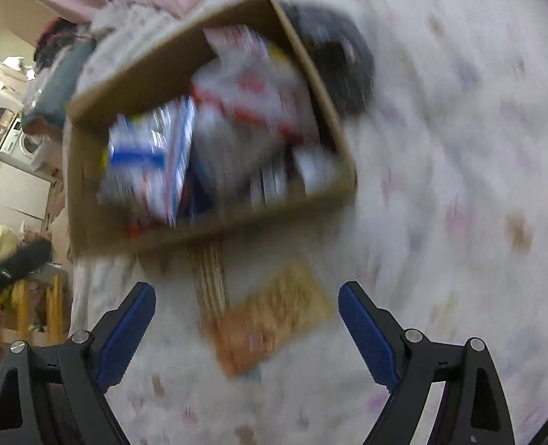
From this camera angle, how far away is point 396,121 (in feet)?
0.689

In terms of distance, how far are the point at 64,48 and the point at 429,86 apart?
1.030 meters

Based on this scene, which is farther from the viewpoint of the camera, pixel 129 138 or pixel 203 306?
pixel 203 306

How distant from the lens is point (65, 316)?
1.051 metres

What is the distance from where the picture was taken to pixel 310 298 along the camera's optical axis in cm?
19.5

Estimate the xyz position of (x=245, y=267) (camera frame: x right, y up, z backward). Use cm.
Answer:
(-2.5, -4.1, -22.8)

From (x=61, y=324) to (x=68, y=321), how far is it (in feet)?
0.281

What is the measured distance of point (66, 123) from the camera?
373 millimetres

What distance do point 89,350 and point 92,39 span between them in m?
0.967

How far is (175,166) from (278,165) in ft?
0.290

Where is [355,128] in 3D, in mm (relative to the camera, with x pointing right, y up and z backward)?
(84, 93, -232)

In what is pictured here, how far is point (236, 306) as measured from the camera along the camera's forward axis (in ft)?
0.705

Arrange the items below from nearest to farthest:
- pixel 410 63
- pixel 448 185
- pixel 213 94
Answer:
pixel 213 94, pixel 448 185, pixel 410 63

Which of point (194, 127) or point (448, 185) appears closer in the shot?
point (448, 185)

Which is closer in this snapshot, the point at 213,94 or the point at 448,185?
the point at 213,94

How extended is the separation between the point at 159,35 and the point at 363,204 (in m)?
0.662

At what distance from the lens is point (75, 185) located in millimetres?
225

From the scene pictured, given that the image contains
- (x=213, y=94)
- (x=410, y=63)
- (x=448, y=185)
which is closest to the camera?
(x=213, y=94)

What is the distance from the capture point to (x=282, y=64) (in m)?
0.155

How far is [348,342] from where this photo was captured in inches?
6.65

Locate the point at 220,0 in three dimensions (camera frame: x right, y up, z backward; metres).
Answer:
(-0.112, 0.543, -0.426)

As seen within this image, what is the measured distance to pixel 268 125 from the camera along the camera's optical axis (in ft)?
0.549

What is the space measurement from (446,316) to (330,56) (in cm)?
25.6
